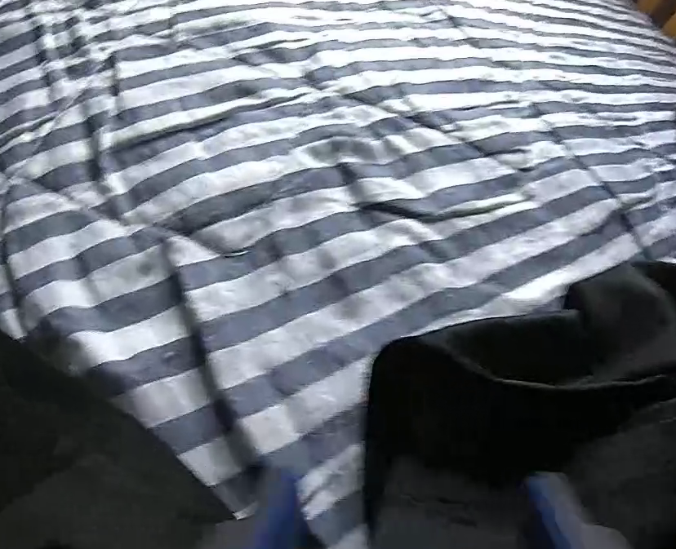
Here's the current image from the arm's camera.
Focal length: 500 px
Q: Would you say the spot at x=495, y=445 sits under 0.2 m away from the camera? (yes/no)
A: Yes.
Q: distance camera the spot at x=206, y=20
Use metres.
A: 0.249 m.
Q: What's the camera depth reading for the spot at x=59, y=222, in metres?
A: 0.170 m.
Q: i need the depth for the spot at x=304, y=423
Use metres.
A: 0.155 m.
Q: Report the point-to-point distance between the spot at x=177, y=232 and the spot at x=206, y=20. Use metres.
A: 0.143 m.
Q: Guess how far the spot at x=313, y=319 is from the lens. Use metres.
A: 0.175 m.
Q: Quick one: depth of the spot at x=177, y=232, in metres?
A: 0.180 m.
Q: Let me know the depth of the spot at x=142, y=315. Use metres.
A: 0.161 m.
